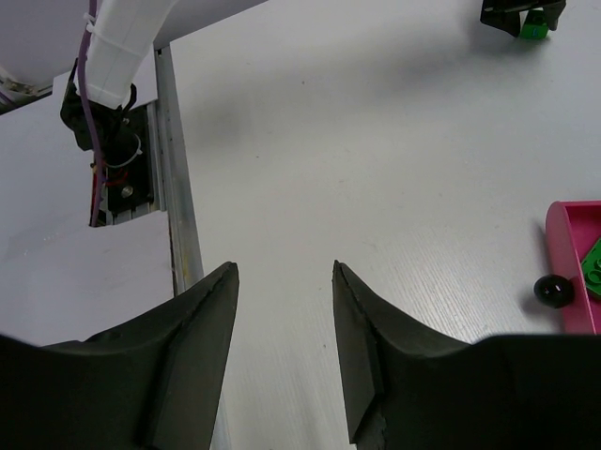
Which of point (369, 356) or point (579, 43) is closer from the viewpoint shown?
point (369, 356)

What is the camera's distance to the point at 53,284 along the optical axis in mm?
506

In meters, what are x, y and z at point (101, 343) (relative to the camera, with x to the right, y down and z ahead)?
(-0.038, 0.021, 0.069)

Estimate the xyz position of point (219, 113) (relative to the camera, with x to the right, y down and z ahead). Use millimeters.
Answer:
(-130, -187, 586)

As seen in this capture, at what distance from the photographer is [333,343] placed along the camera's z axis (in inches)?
15.22

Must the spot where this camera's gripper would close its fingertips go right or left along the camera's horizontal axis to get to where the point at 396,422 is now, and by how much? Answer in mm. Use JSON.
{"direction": "right", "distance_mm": 23}

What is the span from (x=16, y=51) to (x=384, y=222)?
762mm

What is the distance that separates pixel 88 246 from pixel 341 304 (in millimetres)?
513

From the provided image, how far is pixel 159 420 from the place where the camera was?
0.07m

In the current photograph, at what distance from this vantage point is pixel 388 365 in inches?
2.32

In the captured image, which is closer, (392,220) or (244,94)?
(392,220)

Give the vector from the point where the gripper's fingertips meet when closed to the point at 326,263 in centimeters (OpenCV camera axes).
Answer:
(3.6, 2.2, 27.9)

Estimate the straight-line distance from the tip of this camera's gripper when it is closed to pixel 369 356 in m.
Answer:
0.08

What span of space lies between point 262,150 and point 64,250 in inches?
12.72

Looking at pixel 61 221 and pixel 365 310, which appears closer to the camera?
pixel 365 310

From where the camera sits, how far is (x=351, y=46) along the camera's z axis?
58.2 cm

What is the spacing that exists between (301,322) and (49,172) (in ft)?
1.70

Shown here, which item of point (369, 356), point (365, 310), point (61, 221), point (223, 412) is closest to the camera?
point (369, 356)

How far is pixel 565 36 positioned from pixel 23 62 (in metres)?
0.93

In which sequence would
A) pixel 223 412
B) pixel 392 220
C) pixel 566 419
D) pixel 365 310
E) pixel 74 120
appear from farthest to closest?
pixel 74 120 > pixel 392 220 > pixel 223 412 > pixel 365 310 > pixel 566 419

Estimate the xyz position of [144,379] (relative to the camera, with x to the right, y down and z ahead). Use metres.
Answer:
(-0.026, 0.025, 0.061)

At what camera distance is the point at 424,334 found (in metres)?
0.08

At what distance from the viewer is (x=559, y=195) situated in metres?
0.40

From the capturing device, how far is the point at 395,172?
1.511ft

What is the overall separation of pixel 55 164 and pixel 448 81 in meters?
0.64

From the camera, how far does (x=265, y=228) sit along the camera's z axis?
470 millimetres

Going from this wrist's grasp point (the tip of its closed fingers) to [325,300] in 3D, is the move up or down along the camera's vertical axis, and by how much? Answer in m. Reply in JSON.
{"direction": "down", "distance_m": 0.061}
